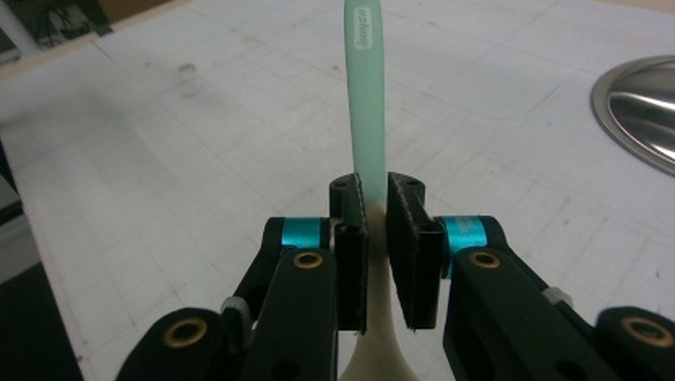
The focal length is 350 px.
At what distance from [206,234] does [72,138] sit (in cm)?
18.6

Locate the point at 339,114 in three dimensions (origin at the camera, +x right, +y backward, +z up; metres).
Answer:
(0.002, -0.272, 0.059)

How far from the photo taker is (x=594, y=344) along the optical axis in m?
0.054

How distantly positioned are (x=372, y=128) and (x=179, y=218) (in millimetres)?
166

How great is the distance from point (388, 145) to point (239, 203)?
106mm

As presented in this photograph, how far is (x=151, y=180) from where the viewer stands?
0.248 meters

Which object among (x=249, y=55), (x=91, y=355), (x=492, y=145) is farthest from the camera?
(x=249, y=55)

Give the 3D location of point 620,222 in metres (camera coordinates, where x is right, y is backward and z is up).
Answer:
(0.146, -0.180, -0.017)

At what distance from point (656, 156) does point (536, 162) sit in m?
0.064

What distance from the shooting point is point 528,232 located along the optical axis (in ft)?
0.603

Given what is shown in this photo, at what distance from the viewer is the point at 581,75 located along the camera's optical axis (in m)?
0.268

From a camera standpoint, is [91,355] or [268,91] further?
[268,91]

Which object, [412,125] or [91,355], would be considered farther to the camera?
[412,125]

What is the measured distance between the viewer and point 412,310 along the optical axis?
78 mm

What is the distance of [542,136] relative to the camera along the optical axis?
0.749ft

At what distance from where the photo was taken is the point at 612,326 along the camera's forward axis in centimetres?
5.3

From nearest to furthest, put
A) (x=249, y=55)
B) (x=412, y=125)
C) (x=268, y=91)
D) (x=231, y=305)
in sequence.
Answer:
1. (x=231, y=305)
2. (x=412, y=125)
3. (x=268, y=91)
4. (x=249, y=55)

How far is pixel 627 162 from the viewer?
206 mm

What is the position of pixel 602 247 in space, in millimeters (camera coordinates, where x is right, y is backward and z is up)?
(131, -173, -28)

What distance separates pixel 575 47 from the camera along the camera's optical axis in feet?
0.963

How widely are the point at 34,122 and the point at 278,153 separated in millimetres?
250

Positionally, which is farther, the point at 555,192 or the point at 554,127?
the point at 554,127

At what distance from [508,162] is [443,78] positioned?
0.104m
